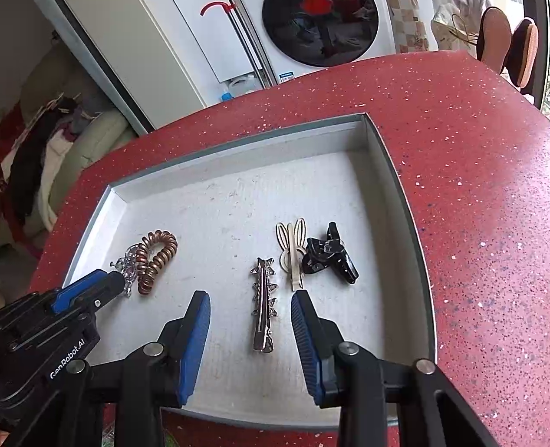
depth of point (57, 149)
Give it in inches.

roughly 31.4 inches

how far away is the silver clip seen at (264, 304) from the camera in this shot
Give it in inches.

roughly 6.2 inches

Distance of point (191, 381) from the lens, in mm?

roughly 69 millimetres

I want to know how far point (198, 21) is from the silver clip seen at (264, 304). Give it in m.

roughly 1.224 metres

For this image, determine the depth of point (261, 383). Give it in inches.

roughly 5.3 inches

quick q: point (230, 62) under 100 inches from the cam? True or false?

true

